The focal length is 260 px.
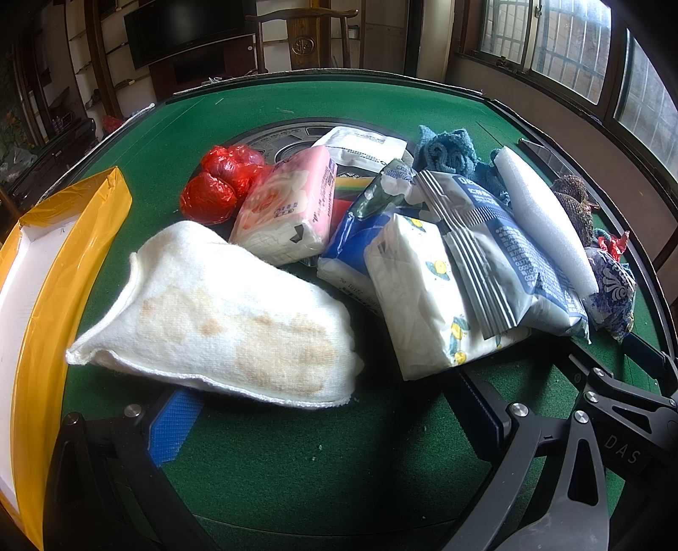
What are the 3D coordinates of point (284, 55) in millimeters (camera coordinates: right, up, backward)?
(-335, 1795, -1507)

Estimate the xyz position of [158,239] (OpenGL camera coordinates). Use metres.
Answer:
(-0.076, 0.018, -0.100)

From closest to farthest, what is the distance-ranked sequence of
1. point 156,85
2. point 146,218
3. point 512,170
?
point 512,170 < point 146,218 < point 156,85

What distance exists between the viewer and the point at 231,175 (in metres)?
0.15

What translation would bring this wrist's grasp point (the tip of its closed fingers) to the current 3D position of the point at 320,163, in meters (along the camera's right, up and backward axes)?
(-0.003, 0.100, -0.007)

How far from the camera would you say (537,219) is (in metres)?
0.09

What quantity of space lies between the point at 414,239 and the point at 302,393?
6.5 centimetres

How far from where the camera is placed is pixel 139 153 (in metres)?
0.27

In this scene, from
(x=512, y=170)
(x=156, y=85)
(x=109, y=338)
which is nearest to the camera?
(x=109, y=338)

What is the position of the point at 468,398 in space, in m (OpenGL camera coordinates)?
(0.052, -0.043, -0.078)

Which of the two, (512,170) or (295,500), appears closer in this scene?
(295,500)

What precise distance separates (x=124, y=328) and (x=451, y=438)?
5.64 inches

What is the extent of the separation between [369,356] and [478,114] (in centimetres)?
50.3

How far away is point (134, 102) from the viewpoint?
1.68 m

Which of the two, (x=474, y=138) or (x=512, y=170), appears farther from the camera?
(x=474, y=138)

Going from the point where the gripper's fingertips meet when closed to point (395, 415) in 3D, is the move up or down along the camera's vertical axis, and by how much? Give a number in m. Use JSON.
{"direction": "down", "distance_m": 0.025}

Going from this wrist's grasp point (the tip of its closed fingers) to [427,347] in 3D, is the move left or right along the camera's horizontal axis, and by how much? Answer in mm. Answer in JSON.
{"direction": "right", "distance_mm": 32}

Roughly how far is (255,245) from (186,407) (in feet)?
0.26

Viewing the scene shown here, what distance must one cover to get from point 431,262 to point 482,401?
0.05 metres

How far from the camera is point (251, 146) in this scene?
242 mm

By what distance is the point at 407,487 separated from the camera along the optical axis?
8.1 centimetres

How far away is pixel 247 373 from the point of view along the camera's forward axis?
0.265 ft

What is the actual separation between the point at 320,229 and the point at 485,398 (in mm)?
98

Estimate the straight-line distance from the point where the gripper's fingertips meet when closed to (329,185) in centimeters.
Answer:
8.7

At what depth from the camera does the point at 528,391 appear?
0.10m

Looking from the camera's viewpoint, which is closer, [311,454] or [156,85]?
[311,454]

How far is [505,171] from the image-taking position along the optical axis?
0.10 metres
